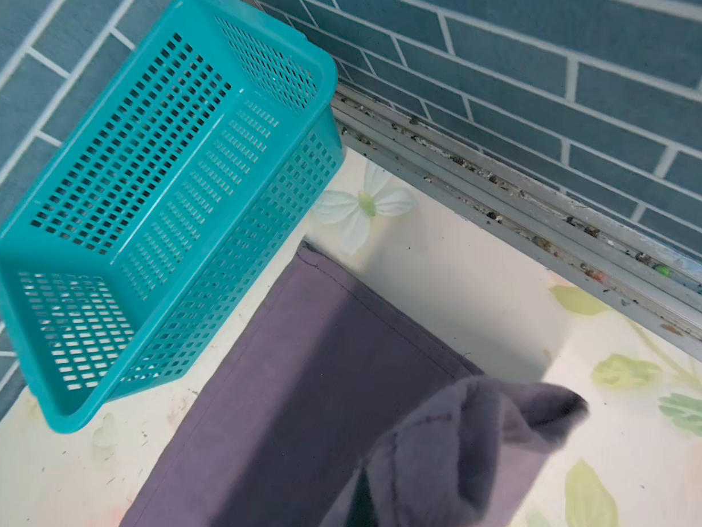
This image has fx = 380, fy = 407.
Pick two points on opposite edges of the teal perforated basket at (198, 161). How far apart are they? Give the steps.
True size ≈ 35.8 cm
Opposite edges: (29, 386), (295, 30)
Size in the image = √((295 - 29)² + (386 - 30)²) = 444 px
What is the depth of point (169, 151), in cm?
46.9
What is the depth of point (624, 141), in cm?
24.4
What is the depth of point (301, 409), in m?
0.345
